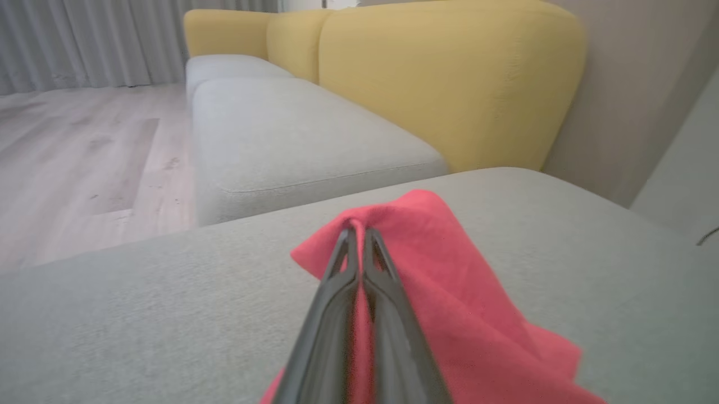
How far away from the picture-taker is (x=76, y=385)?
0.534ft

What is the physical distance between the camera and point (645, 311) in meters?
0.250

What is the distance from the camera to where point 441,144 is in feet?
2.466

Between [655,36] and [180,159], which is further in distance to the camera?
[180,159]

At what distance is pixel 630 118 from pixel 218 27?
2669 mm

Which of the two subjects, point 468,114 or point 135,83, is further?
point 135,83

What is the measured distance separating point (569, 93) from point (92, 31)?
3732mm

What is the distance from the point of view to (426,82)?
76.7 centimetres

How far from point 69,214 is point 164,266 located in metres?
1.063

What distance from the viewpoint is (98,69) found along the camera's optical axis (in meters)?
2.542

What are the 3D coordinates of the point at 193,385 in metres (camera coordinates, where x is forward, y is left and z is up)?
(0.170, 0.105, -0.108)

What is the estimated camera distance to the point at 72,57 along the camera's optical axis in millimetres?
2412

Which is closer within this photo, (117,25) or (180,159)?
(180,159)

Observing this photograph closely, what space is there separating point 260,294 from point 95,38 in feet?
12.044

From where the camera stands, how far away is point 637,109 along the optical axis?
0.618 meters

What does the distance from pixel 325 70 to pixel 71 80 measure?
9.541 ft

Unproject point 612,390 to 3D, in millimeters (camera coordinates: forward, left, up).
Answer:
(187, -183, -127)

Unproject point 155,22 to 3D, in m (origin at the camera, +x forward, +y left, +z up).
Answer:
(2.577, 2.008, 1.904)

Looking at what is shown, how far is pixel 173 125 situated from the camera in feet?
5.704

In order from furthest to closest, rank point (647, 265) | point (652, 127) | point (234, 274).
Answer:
point (652, 127), point (647, 265), point (234, 274)

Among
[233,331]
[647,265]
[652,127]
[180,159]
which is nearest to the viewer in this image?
[233,331]

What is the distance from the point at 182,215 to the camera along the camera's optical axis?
96.8 cm

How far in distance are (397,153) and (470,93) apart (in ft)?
0.759
